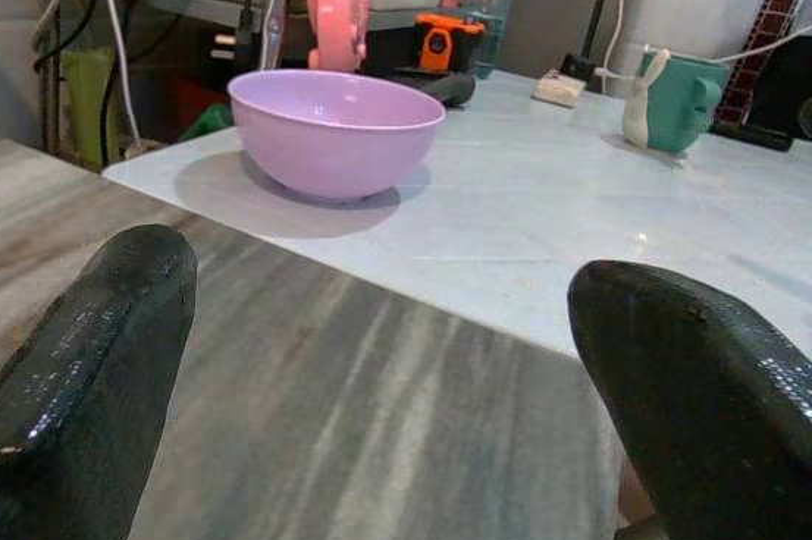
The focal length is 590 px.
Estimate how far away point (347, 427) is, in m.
0.211
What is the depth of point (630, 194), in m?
0.501
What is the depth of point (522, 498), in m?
0.194
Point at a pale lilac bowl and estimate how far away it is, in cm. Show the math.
Position in the image: (334, 135)
Endpoints: (237, 123), (429, 147)
Size in the image = sqrt((429 - 237)^2 + (147 - 123)^2) = 193 px
Real size ≈ 12.3 cm
Distance = focal length * real size / size in the image = 590 * 12.3 / 193 = 37.6 cm
